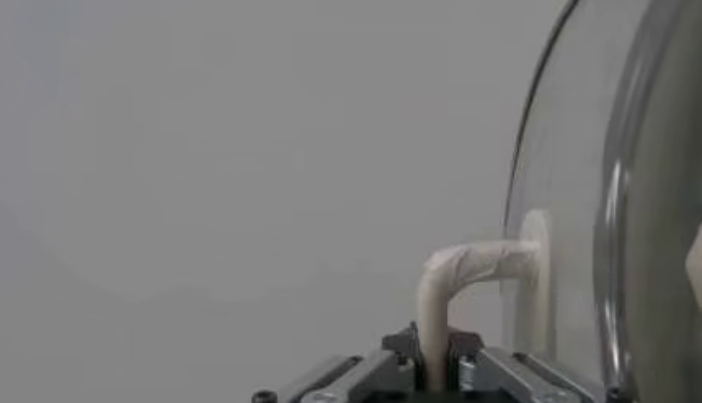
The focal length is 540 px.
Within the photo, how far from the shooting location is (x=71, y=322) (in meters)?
0.508

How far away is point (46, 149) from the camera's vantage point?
0.521 metres

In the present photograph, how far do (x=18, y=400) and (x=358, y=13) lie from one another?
1.558 ft

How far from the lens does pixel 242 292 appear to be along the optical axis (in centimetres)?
50.8

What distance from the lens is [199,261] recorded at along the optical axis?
0.512m

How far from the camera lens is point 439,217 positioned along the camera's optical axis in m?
0.508

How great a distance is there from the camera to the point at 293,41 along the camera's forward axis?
52.8cm

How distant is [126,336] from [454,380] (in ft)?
1.290

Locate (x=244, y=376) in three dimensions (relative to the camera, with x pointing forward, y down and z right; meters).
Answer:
(0.501, 0.161, -0.097)

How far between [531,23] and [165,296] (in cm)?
43.8

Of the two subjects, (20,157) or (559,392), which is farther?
(20,157)

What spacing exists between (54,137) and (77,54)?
0.266ft

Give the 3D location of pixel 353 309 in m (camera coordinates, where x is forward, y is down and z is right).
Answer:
(0.503, 0.101, 0.003)

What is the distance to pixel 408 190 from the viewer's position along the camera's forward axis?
1.679ft

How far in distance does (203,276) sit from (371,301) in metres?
0.158

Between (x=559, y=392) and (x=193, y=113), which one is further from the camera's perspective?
(x=193, y=113)

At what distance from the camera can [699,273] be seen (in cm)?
23.8

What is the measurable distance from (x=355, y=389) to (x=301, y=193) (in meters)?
0.358

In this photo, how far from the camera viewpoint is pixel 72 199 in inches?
20.36

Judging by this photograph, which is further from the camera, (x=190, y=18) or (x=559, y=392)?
(x=190, y=18)

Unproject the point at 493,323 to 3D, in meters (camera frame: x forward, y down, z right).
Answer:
(0.499, 0.117, 0.137)
